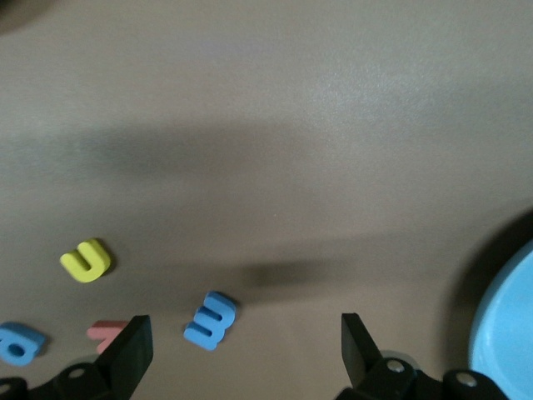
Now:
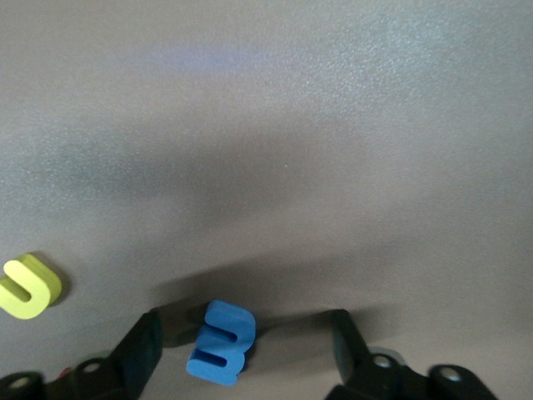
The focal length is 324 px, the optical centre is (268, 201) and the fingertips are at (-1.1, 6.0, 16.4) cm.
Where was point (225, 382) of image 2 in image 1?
[208, 347]
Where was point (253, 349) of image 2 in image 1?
[231, 328]
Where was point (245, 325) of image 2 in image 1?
[229, 311]
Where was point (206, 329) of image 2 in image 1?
[203, 309]
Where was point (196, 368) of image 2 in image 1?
[190, 335]
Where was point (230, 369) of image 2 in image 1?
[213, 339]
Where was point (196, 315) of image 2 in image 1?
[197, 299]
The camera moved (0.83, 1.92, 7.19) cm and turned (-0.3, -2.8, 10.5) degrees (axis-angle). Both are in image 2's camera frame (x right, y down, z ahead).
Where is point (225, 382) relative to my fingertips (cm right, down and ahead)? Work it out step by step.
Match in image 1: (208, 347)
Lens distortion: small
With the camera's turn undone = (208, 347) rotated by (0.3, 2.8, -10.5) degrees = (251, 351)
Shift in y = 351 - 382 = -31 px
Pixels from centre = 351 - 201 = 150 px
Depth = (focal length * move down - pixels from centre * move ahead) / shift = (324 * 1.92 - 150 * 7.19) / (-31) = (622.08 - 1078.5) / (-31) = -456.42 / (-31) = 14.7 cm
Right of the camera = (x - centre x) * depth / focal length = (225 - 268) * 14.7 / 324 = -2.0 cm
Down from the camera = (y - centre y) * depth / focal length = (382 - 201) * 14.7 / 324 = 8.2 cm
Offset = (right, down, depth) - fingertips = (-2.0, 8.2, 14.7) - (-1.1, 6.0, 16.4) = (-0.9, 2.2, -1.7) cm
Would the fingertips close on that exact spot? no
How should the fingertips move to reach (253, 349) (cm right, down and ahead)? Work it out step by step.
Match in image 1: (231, 328)
Lens distortion: small
With the camera's turn undone = (231, 328) rotated by (0.3, 2.8, -10.5) degrees = (270, 329)
Shift in y = 329 - 349 = -20 px
Pixels from centre = 329 - 201 = 128 px
Depth = (focal length * move down - pixels from centre * move ahead) / shift = (324 * 1.92 - 128 * 7.19) / (-20) = (622.08 - 920.32) / (-20) = -298.24 / (-20) = 14.9 cm
Right of the camera = (x - centre x) * depth / focal length = (253 - 268) * 14.9 / 324 = -0.7 cm
Down from the camera = (y - centre y) * depth / focal length = (349 - 201) * 14.9 / 324 = 6.8 cm
Offset = (right, down, depth) - fingertips = (-0.7, 6.8, 14.9) - (-1.1, 6.0, 16.4) = (0.4, 0.8, -1.5) cm
Would the fingertips close on that exact spot? yes
